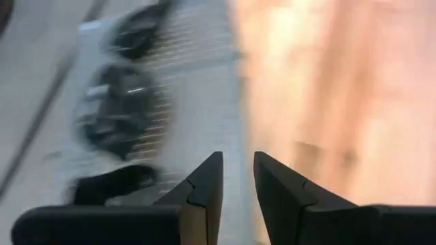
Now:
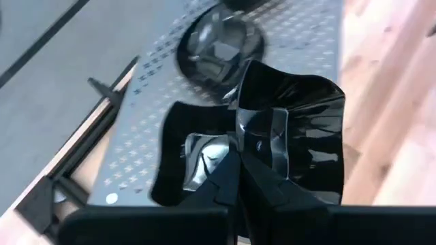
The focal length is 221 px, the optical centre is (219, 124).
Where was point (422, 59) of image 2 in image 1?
[358, 30]
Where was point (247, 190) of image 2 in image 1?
on the gripper
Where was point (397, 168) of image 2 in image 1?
[364, 153]
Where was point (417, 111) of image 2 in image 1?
[369, 85]
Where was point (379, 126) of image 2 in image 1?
[333, 114]
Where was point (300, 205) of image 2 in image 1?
on the gripper
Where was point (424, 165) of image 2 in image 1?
[391, 142]
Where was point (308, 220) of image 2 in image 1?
on the gripper
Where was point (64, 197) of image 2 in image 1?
out of view
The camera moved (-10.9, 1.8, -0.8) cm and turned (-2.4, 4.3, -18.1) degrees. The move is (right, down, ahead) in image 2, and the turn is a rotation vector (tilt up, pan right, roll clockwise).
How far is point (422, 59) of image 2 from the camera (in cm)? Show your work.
In image 1: (358, 30)
Lens distortion: small
Corrected for the turn = (358, 30) rotated by (2.4, -4.3, 18.1) degrees = (360, 68)
Parallax in x = 360 - 422 = -62 px
Pixels from centre = 360 - 219 = 141 px
Depth = (focal length * move right - pixels from centre * move ahead) / parallax = (221 * (-10.9) - 141 * (-0.8)) / (-62) = (-2408.9 - (-112.8)) / (-62) = -2296.1 / (-62) = 37.0 cm
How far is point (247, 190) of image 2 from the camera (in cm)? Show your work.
In image 1: it moves with the camera, so can't triangulate
Estimated depth: about 8.6 cm
